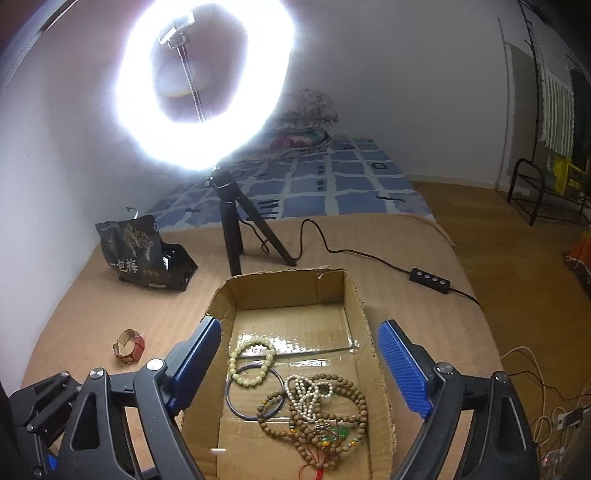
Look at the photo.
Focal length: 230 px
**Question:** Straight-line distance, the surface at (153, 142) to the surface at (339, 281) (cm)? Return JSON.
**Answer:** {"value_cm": 32.6}

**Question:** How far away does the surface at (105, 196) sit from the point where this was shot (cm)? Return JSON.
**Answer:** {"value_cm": 57.1}

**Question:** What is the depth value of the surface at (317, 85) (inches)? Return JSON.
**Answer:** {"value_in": 43.4}

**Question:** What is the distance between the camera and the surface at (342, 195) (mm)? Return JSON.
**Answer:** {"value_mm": 614}

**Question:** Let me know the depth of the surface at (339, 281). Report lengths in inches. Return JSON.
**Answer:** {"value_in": 11.4}

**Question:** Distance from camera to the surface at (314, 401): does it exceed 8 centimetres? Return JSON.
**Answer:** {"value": true}

